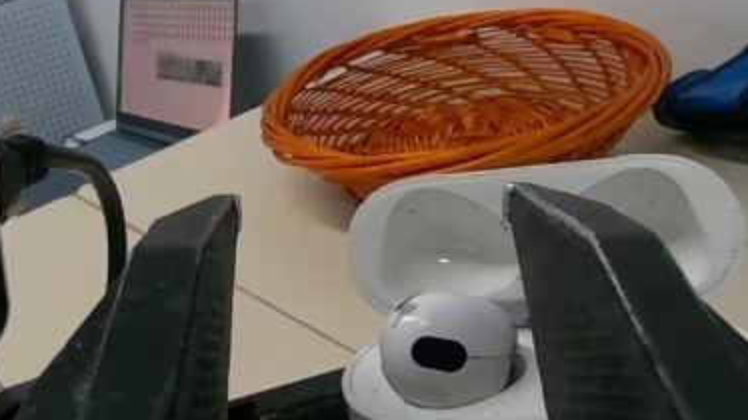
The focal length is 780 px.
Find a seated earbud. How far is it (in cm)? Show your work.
Pixel: (439, 347)
Opposite edges: (379, 350), (515, 350)
Size in the image = 515 - 379 = 136 px
Actual size ≈ 1.8 cm
Depth = focal length * actual size / size in the image = 780 * 1.8 / 136 = 10.3 cm
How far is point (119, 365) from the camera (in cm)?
6.4
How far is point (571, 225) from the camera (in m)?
0.081
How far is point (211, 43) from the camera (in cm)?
100.5
